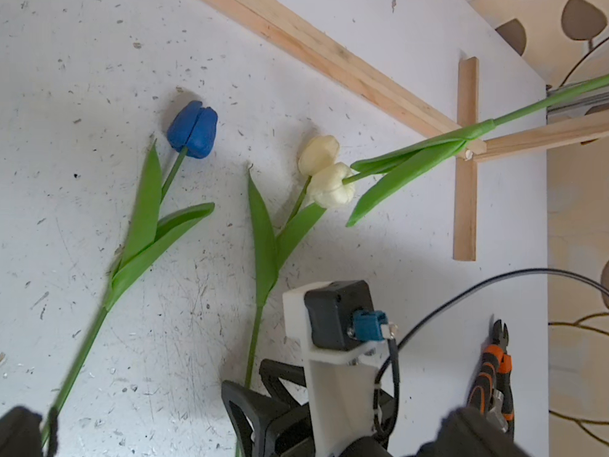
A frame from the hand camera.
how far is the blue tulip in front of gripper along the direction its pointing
Approximately 9.7 in.
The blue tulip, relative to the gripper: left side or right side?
Left.
